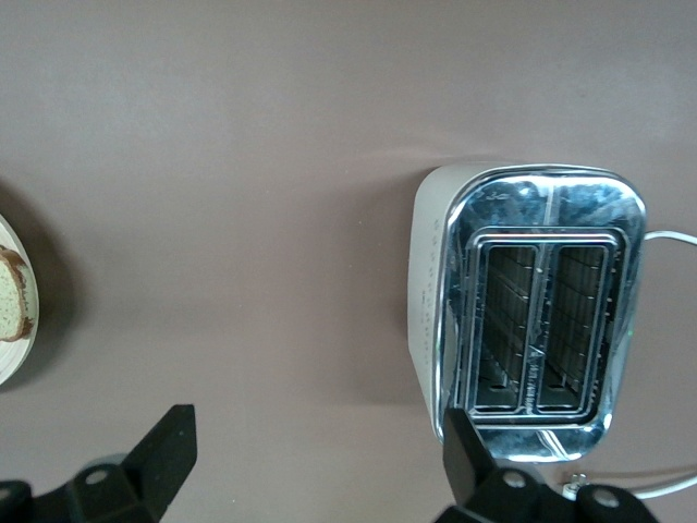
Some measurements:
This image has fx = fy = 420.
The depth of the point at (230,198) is 18.8 inches.
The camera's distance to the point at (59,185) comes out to 18.7 inches.
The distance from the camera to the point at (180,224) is 19.1 inches.
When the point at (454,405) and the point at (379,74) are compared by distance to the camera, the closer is the point at (454,405).
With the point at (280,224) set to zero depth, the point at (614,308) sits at -6.4 inches.
